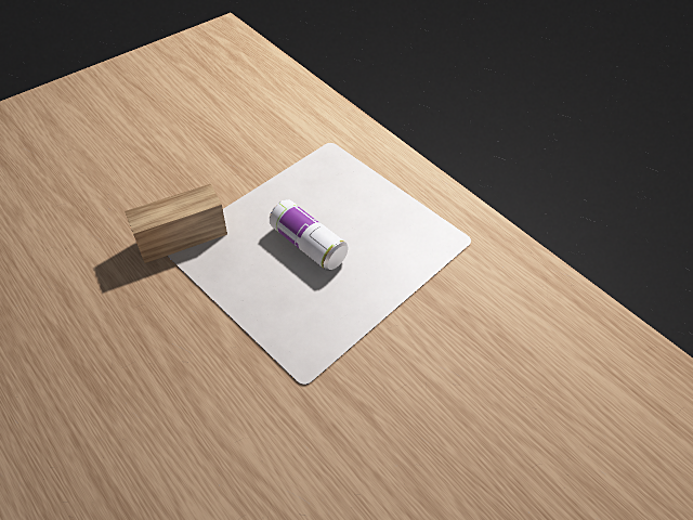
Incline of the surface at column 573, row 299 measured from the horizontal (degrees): 0°
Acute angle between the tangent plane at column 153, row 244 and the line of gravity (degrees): 0°
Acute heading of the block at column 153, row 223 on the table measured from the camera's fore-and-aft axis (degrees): 60°
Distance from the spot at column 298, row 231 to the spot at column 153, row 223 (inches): 9 in
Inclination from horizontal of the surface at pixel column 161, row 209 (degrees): 0°
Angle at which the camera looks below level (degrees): 52°
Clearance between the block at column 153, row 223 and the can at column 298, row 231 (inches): 3 in
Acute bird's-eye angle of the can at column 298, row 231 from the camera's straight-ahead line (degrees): 48°
